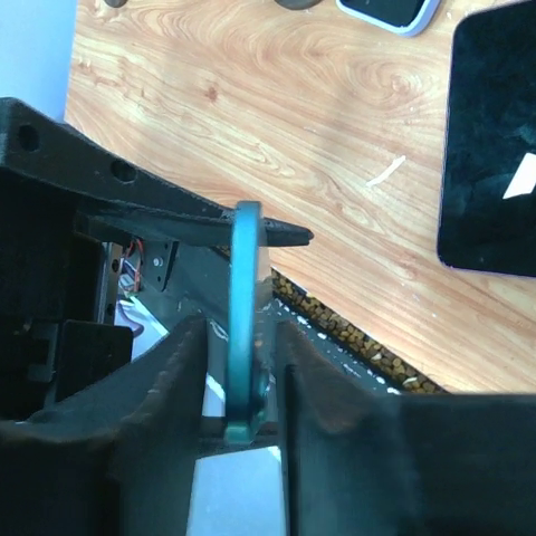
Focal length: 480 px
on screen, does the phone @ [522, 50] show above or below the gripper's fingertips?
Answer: Above.
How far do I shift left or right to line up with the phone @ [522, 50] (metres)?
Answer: Right: 0.145 metres.
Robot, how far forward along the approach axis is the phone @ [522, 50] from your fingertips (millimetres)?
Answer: 167 millimetres.
